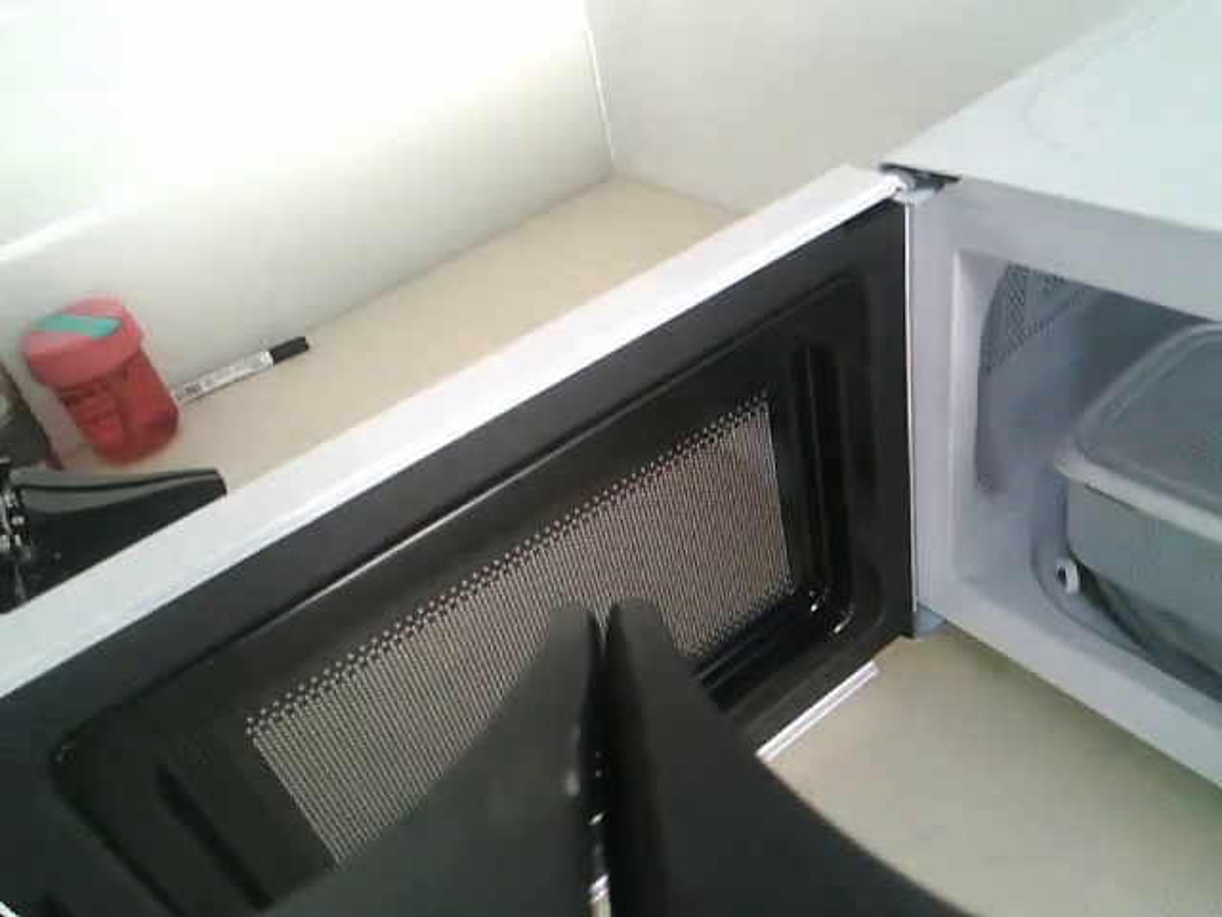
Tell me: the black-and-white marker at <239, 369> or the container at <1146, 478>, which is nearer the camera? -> The nearer one is the container.
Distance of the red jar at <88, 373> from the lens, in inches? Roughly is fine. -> About 30 inches from the camera.
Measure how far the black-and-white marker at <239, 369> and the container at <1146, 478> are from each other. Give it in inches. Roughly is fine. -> Close to 31 inches.
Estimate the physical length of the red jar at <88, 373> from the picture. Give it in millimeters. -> Maybe 136 millimeters.
